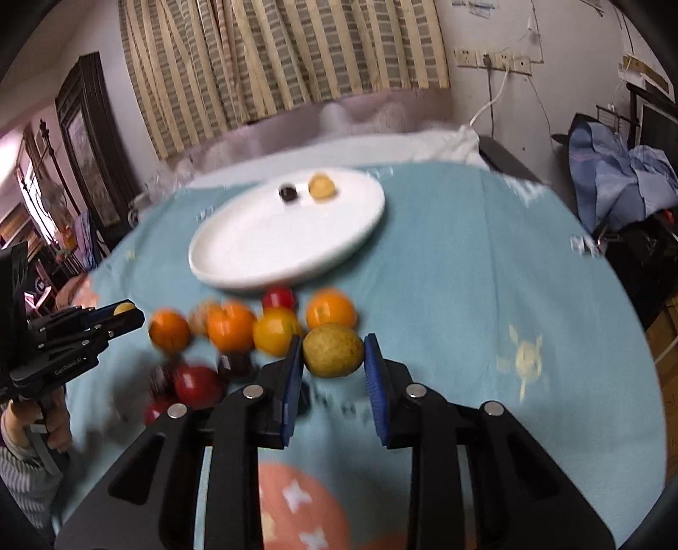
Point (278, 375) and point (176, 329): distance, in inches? 7
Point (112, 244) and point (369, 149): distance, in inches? 77
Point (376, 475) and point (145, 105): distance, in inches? 65
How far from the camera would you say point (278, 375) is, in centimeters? 9
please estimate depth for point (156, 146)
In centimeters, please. 104
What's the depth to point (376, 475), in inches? 5
